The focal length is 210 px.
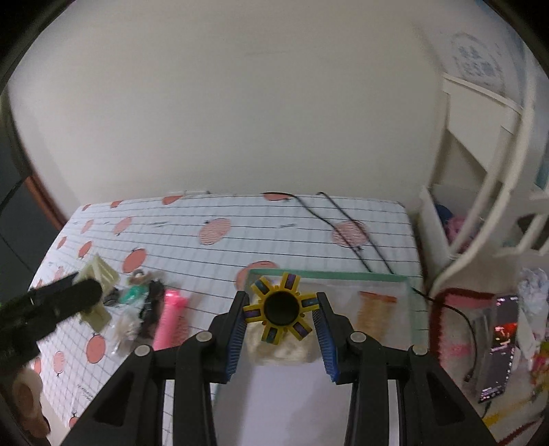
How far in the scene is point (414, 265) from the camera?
297mm

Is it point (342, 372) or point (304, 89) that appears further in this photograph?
point (304, 89)

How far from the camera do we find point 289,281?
0.108 m

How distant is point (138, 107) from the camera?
1.268 ft

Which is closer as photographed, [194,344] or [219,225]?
[194,344]

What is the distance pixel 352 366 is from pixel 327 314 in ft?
0.108

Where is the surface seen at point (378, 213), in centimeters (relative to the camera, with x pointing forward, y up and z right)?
(37.9, 5.6, 19.8)

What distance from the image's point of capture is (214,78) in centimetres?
33.1

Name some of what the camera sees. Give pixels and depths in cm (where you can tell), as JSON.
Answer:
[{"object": "clear bin", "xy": [388, 278]}, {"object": "yellow spinner-like toy", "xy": [281, 309], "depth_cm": 10.3}, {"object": "bright pink ribbed cylinder", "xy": [170, 319], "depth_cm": 27.2}, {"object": "black cable", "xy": [368, 240]}]

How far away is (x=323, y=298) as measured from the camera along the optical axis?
10.8 centimetres

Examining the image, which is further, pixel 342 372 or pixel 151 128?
pixel 151 128

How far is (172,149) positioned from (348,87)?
460 millimetres

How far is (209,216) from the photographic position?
17.32 inches

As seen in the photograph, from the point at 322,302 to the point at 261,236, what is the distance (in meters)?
0.284

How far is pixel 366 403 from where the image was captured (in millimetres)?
45

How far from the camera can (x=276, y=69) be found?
0.305m

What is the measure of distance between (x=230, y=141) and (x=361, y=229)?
13.78 inches

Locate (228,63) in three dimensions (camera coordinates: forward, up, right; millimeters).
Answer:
(303, 360, -100)
